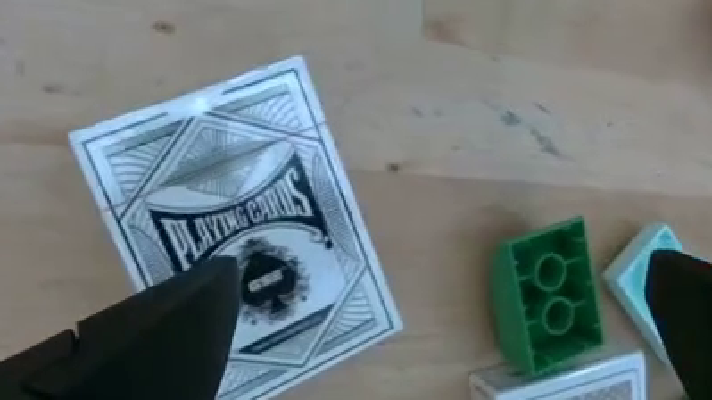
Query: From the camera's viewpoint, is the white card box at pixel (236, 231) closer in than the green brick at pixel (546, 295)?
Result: Yes
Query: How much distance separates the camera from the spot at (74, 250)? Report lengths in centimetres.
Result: 17.0 cm
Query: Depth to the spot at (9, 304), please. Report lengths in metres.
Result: 0.166 m
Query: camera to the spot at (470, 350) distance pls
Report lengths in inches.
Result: 8.4 in
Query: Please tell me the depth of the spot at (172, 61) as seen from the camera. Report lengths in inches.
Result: 6.8 in
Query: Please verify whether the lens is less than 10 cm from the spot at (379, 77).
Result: No
